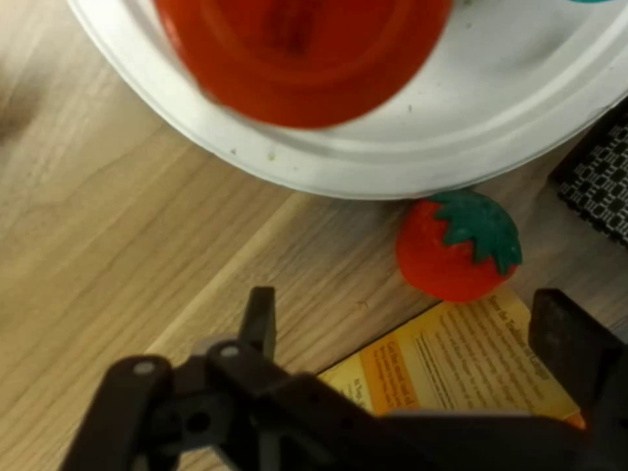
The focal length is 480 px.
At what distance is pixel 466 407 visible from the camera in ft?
0.58

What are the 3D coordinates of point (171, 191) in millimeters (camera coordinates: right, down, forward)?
(-57, -18, 194)

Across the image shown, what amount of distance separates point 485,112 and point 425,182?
3.3 cm

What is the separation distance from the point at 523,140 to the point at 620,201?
0.04m

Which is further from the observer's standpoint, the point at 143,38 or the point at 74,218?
the point at 74,218

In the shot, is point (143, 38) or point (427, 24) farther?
point (143, 38)

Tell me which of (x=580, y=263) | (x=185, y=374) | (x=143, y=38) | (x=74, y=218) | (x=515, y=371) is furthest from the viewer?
(x=580, y=263)

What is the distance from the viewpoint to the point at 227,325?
22.7 cm

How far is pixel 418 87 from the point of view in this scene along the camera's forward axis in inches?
7.07

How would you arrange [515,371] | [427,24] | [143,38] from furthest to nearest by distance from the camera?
[515,371] > [143,38] > [427,24]

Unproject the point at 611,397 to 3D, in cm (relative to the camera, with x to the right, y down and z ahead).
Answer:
(5.6, 3.1, 9.1)

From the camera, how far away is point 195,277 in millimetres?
213

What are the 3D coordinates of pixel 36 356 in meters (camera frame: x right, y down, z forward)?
(-0.132, 0.058, 0.228)

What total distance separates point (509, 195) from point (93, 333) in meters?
0.20

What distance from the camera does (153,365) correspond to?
0.11 meters

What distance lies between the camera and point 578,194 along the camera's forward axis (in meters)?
0.18

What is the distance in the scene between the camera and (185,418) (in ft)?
0.36

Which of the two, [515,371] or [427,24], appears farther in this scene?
[515,371]

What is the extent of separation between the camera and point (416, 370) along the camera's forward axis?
0.20 m

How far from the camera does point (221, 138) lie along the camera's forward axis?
0.543 ft

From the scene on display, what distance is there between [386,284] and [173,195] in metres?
0.10

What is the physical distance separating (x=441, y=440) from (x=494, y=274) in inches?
3.91

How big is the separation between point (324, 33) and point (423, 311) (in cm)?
18.3
